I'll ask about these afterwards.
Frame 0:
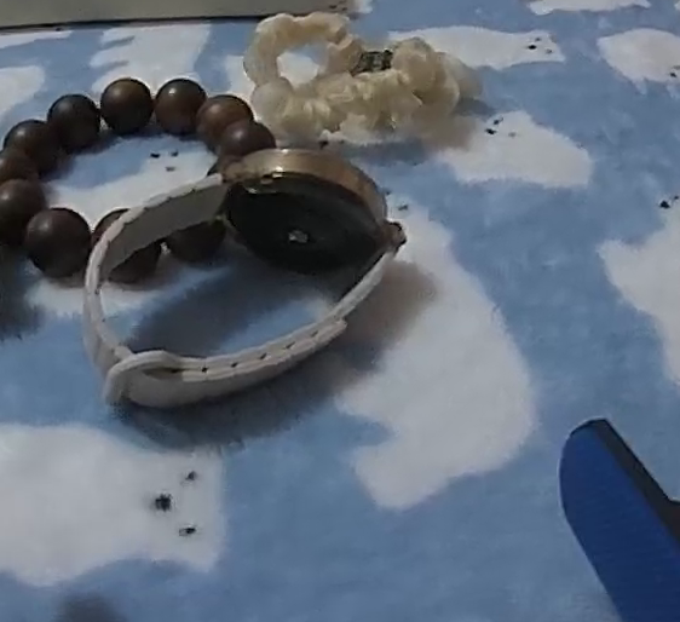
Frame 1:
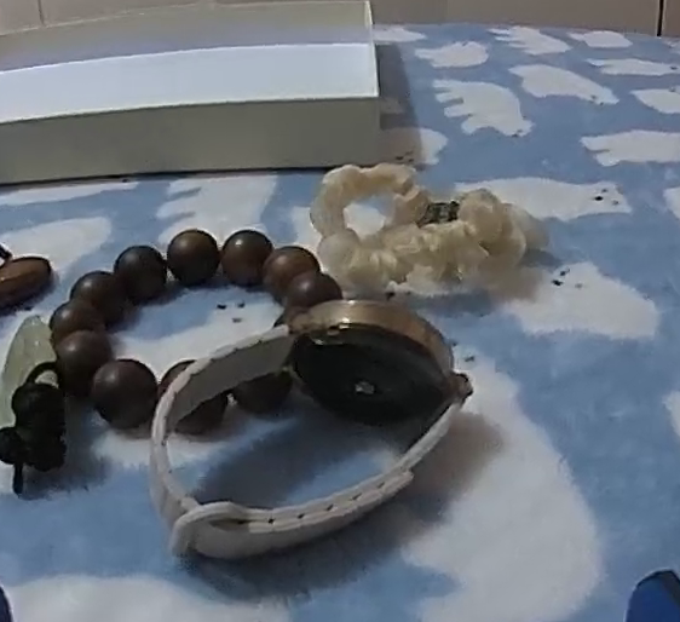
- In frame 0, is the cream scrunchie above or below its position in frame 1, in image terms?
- Above
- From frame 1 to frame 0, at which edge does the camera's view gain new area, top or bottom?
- Bottom
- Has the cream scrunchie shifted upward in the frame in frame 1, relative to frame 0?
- No
